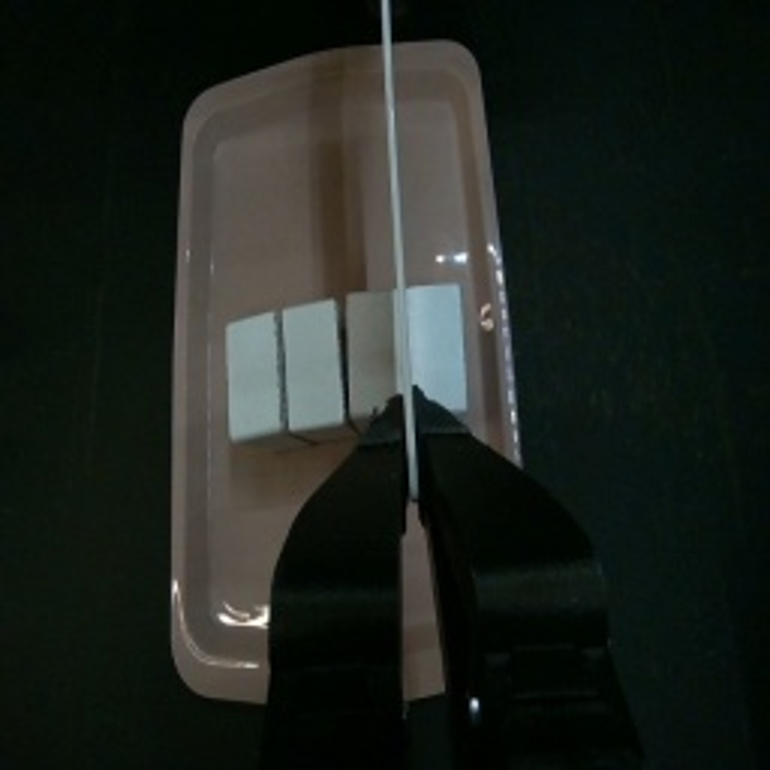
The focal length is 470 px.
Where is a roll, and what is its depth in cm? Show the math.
Position in the image: (314, 374)
Edges: (287, 375), (341, 369)
Span in pixels = sqrt((341 - 287)**2 + (375 - 369)**2) = 54 px
Physical span ~ 2.1 cm
Distance from the camera = focal length * physical span / span in pixels = 470 * 2.1 / 54 = 18.3 cm
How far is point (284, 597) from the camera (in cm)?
7.2
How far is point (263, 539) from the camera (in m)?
0.210
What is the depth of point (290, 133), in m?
0.247
